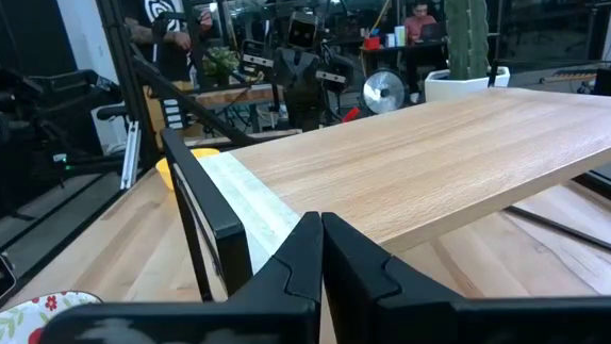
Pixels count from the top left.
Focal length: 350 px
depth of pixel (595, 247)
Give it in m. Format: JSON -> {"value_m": 0.362}
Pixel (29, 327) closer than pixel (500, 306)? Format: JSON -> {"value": false}
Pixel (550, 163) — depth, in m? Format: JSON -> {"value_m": 0.224}
